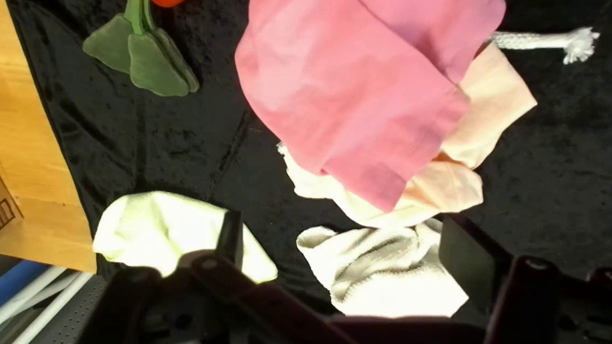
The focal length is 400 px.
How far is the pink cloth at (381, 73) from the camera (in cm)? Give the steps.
Real span ≈ 17.7 cm
Endpoints: (248, 24), (467, 106)
Apparent span = √((467 - 248)² + (106 - 24)²) = 234 px
Depth = focal length × real span / apparent span = 400 × 17.7 / 234 = 30.3 cm
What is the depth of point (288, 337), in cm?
8.1
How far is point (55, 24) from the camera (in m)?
0.44
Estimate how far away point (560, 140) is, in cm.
37.6
